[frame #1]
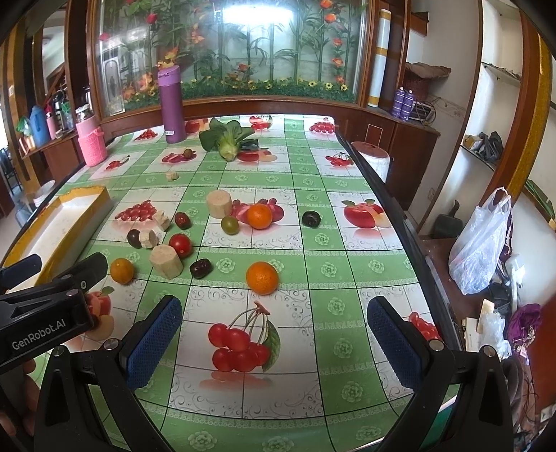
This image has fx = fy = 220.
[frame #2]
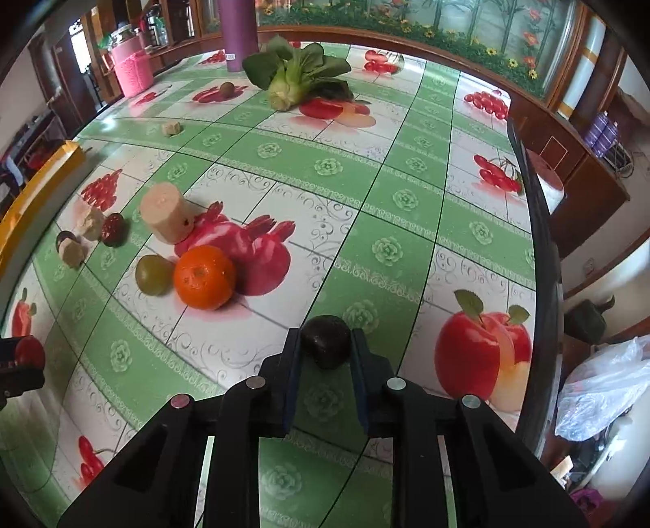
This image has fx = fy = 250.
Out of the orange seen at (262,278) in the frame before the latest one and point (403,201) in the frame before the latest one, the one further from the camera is point (403,201) in the frame before the latest one.
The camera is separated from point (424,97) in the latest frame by 28.0 centimetres.
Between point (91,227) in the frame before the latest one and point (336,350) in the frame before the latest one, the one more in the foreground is point (336,350) in the frame before the latest one.
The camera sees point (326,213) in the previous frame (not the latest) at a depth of 34.4 centimetres.
